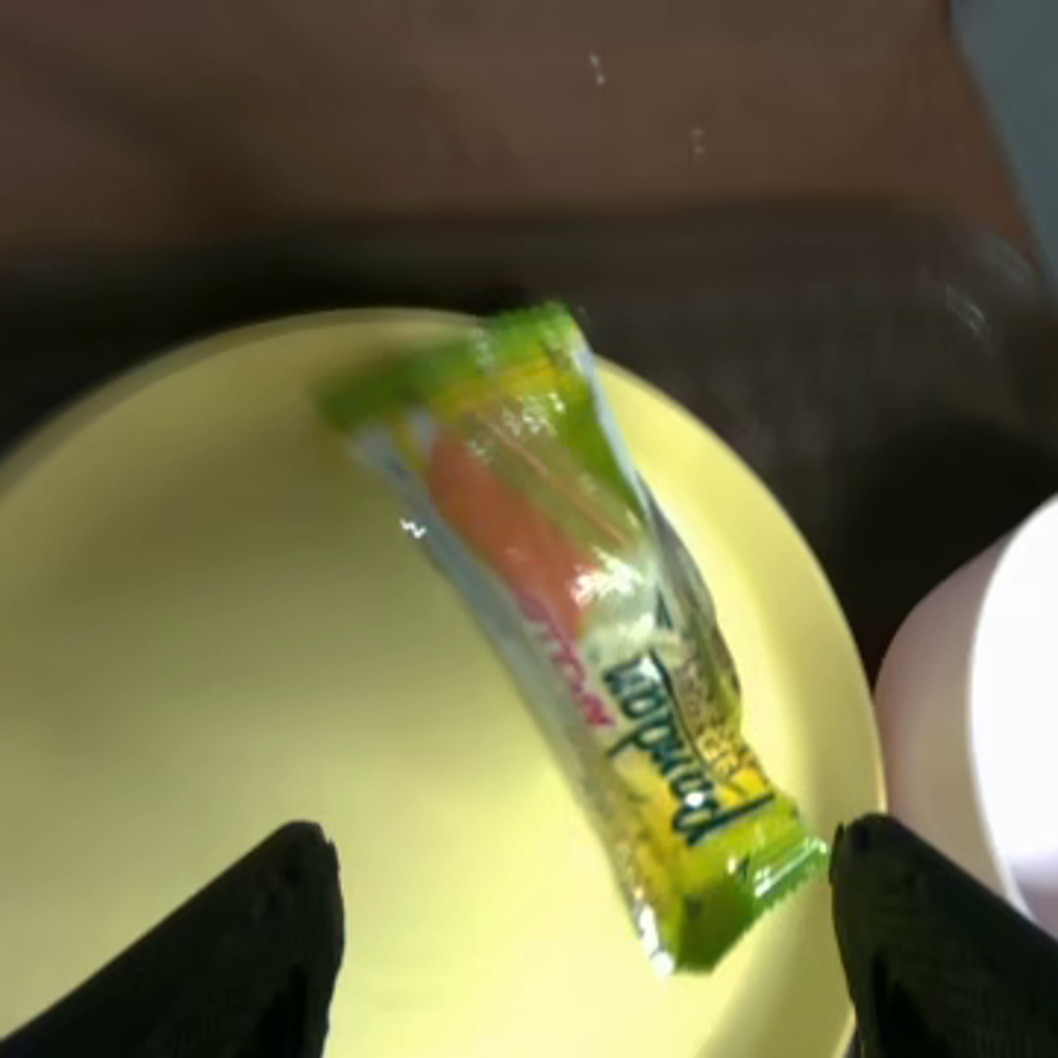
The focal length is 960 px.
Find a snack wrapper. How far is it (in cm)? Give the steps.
Pixel: (474, 421)
Opposite edges: (439, 351), (772, 905)
Size in pixels = sqrt((772 - 439)^2 + (905 - 351)^2) = 646 px
Real size ≈ 12.7 cm
Depth = focal length * real size / size in pixels = 960 * 12.7 / 646 = 18.9 cm
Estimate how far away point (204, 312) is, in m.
0.20
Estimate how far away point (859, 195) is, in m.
0.27
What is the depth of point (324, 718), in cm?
18.1
